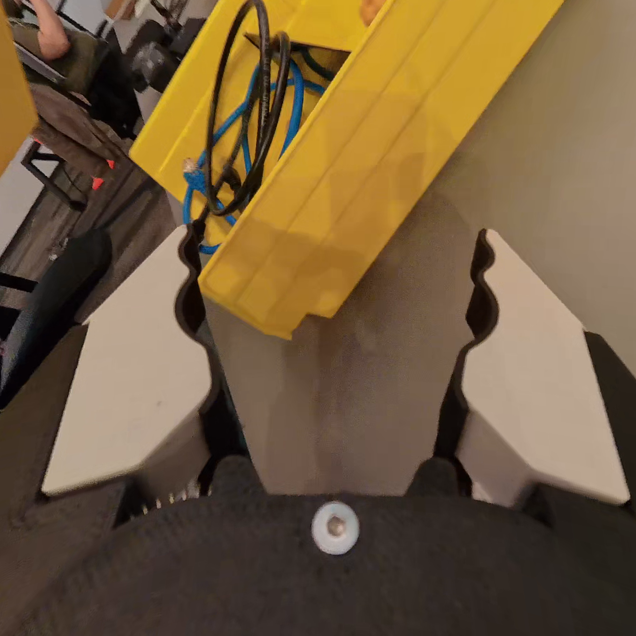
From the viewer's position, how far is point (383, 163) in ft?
0.614

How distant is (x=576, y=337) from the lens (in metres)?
0.083

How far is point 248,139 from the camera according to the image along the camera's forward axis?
0.996 feet

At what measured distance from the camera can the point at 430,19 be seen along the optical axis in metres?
0.150

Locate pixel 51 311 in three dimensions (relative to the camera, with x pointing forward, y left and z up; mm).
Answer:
(400, 261, 13)

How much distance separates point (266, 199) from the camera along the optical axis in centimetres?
16.8

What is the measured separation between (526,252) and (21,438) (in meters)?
0.197

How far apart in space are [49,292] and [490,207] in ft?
1.404

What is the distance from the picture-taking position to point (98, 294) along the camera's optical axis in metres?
2.576

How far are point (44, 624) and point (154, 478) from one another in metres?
0.021

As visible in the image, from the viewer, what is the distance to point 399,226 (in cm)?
23.9

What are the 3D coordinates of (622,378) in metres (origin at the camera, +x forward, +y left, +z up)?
(0.075, -0.060, -0.011)

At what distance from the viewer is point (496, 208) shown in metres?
0.198

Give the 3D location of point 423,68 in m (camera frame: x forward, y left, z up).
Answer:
(0.164, -0.051, 0.119)

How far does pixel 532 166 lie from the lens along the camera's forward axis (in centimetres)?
18.9
